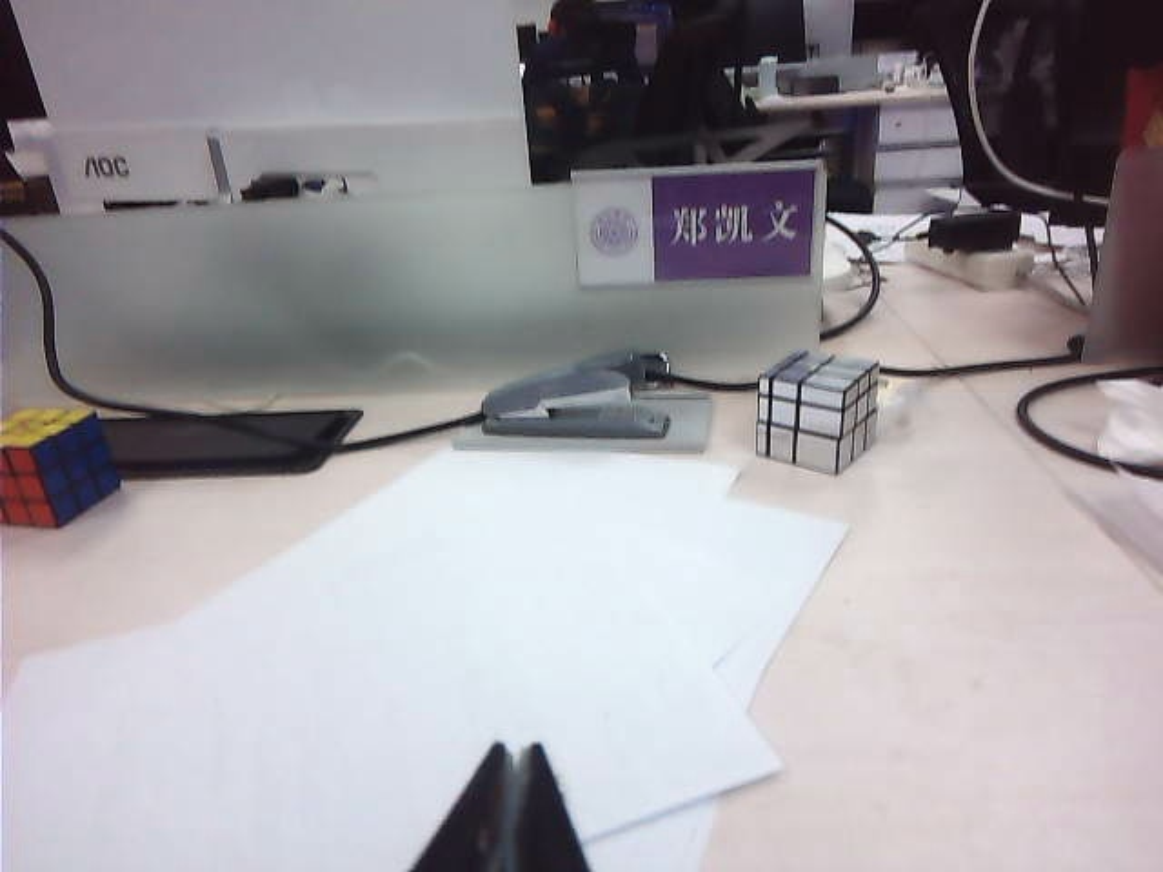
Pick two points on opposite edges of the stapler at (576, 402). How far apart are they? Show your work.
Actual span ≈ 5.4 cm
Edges: (576, 364), (576, 436)
Apparent span = 436 - 364 = 72 px
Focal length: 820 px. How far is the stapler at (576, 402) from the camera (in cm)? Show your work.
Distance from the camera = focal length * actual span / apparent span = 820 * 5.4 / 72 = 61.5 cm
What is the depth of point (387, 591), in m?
0.435
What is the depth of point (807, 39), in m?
3.580
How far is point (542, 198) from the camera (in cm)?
62.7
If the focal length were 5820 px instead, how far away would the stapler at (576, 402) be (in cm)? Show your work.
Distance from the camera = focal length * actual span / apparent span = 5820 * 5.4 / 72 = 436.5 cm
